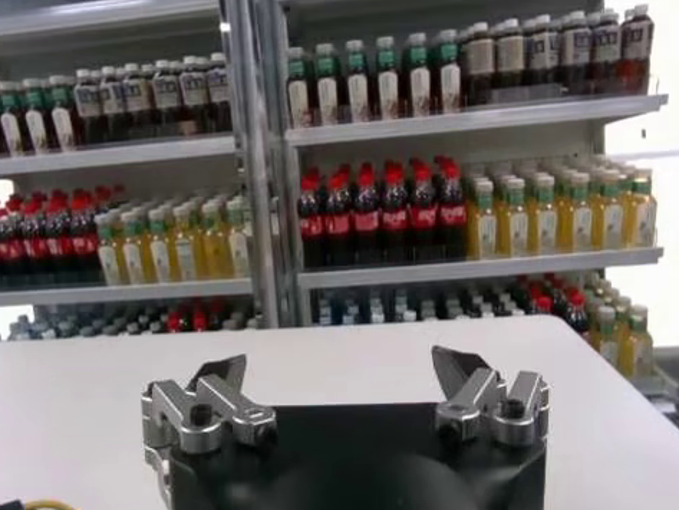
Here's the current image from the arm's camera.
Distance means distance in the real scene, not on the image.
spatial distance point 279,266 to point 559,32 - 843 millimeters
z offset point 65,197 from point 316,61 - 244 millimeters
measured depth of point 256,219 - 1083 millimeters
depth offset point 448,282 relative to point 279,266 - 276 millimeters
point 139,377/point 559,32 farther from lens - Point 559,32
